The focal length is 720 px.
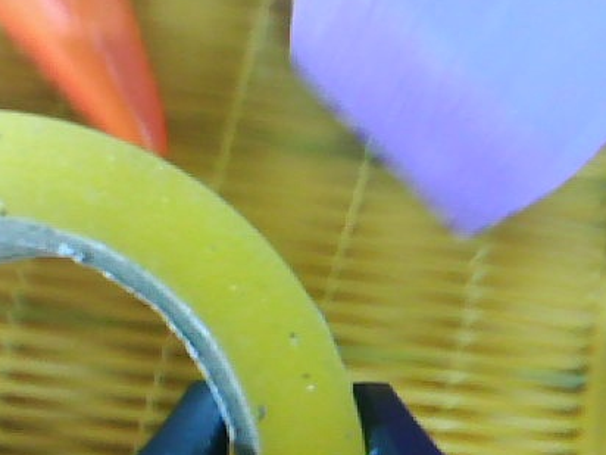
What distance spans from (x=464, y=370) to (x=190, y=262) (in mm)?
108

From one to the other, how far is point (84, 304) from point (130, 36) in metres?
0.062

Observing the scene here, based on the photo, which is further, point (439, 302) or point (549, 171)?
point (439, 302)

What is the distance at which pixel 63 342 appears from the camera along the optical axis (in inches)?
6.61

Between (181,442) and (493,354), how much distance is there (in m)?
0.112

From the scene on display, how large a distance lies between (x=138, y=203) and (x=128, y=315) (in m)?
0.088

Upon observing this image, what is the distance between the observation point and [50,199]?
0.285ft

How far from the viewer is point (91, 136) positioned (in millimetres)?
89

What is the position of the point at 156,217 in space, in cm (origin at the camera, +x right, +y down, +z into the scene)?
(-1.8, -0.1, 8.9)

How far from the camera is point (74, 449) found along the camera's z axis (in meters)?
0.165

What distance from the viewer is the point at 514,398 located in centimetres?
17.7

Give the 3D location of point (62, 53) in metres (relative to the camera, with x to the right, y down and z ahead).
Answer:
(-0.052, -0.037, 0.157)

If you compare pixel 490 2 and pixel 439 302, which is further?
pixel 439 302

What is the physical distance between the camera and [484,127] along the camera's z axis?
0.413 ft

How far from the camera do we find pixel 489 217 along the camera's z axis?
0.155m

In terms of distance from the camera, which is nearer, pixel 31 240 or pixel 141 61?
pixel 31 240

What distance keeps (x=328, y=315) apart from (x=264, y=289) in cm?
8.8

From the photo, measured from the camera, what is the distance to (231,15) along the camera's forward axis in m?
0.180

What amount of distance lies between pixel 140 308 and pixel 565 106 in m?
0.103

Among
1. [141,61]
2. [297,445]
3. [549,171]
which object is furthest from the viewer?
[141,61]

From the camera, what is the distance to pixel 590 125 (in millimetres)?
122

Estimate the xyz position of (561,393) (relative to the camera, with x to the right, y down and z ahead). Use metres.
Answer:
(0.063, 0.041, 0.178)

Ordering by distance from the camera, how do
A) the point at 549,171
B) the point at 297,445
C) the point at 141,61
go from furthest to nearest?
1. the point at 141,61
2. the point at 549,171
3. the point at 297,445
